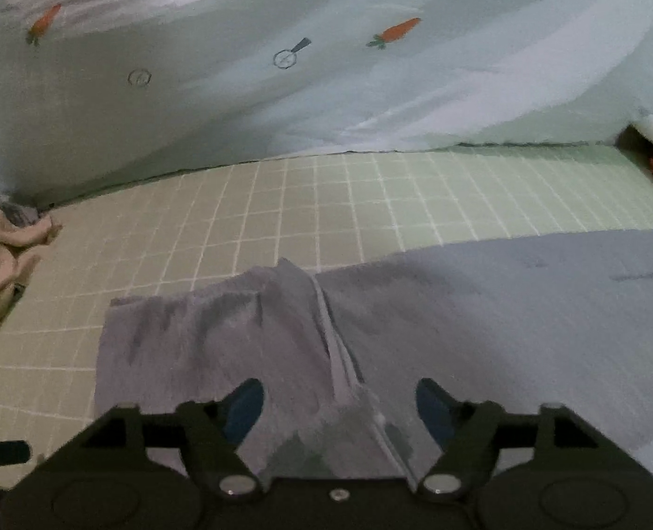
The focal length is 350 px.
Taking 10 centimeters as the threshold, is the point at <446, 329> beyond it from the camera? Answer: Yes
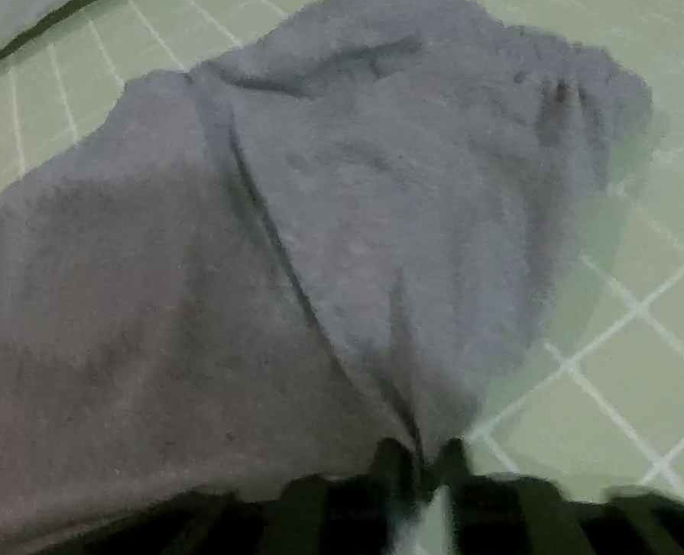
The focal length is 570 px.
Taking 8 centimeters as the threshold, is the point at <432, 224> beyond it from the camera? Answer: Yes
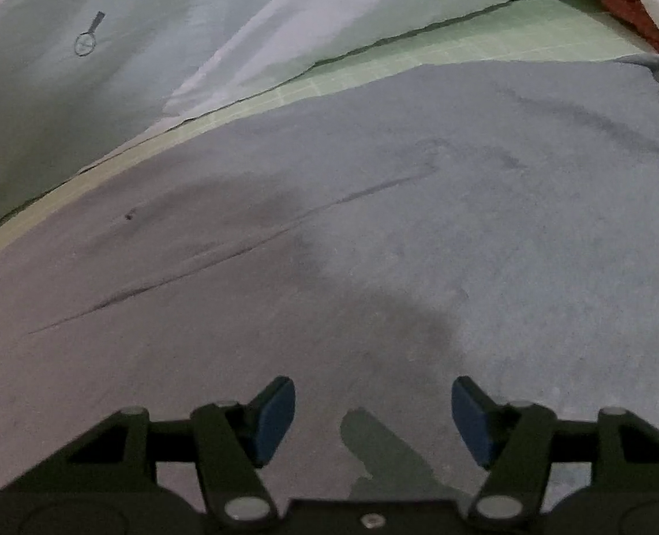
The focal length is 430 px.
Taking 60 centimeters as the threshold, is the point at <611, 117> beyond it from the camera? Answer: No
